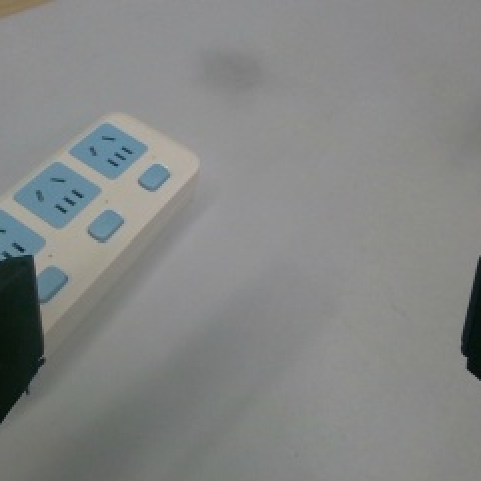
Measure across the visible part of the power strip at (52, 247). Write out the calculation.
True span: about 7.4 cm
Opposite edges: (8, 192), (95, 300)
Span in the image = sqrt((95 - 8)^2 + (300 - 192)^2) = 139 px
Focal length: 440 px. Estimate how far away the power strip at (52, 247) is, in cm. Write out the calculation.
Depth = focal length * true span / span in the image = 440 * 7.4 / 139 = 23.4 cm
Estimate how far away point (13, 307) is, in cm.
7.5
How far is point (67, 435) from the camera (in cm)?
19.7
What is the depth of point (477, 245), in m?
0.293
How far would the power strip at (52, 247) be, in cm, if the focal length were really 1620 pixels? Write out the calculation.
Depth = focal length * true span / span in the image = 1620 * 7.4 / 139 = 86.2 cm
